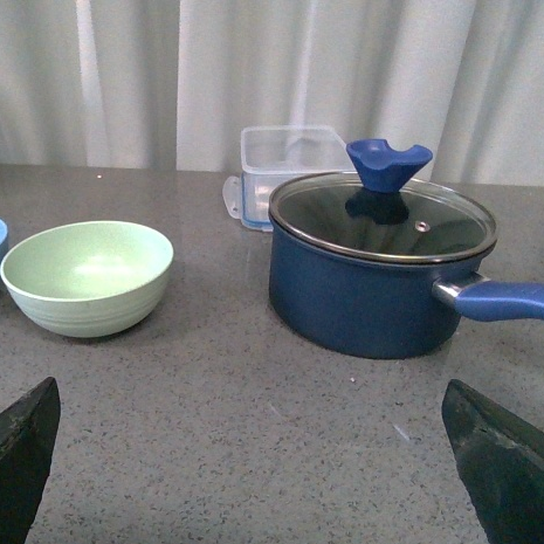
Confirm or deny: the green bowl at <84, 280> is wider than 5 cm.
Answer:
yes
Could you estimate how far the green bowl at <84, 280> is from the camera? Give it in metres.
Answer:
The estimated depth of the green bowl at <84, 280> from the camera is 0.414 m.
